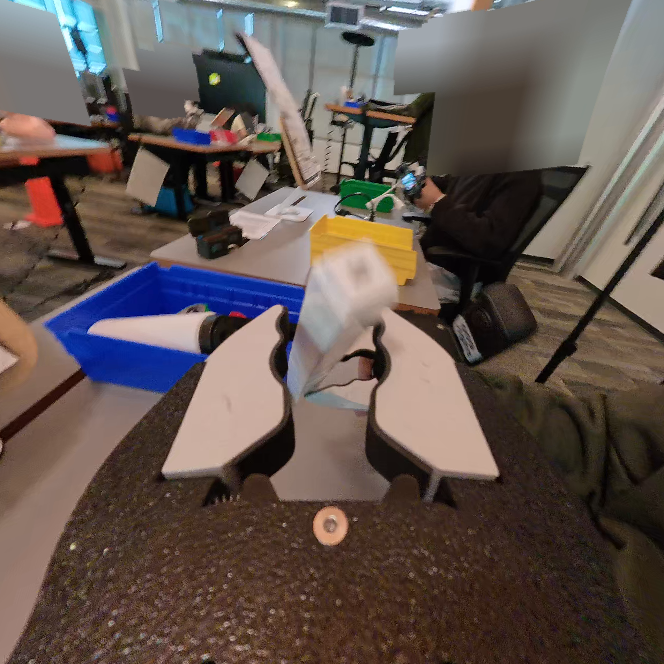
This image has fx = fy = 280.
[INFO] range to the spot at pixel 206,316: 14.0 inches.
[INFO] depth of the spot at pixel 170,306: 21.5 inches.
[INFO] distance from the spot at pixel 618,149 to the spot at pixel 233,466: 175.7 inches.
[INFO] the spot at pixel 149,223/the spot at pixel 233,466 closer to camera: The spot at pixel 233,466.
[INFO] line length the spot at pixel 206,316 to the spot at pixel 149,223: 129.6 inches.
[INFO] lens-to-spot at pixel 250,492 distance: 2.2 inches.
[INFO] larger camera distance the spot at pixel 618,149 or the spot at pixel 345,522: The spot at pixel 618,149.
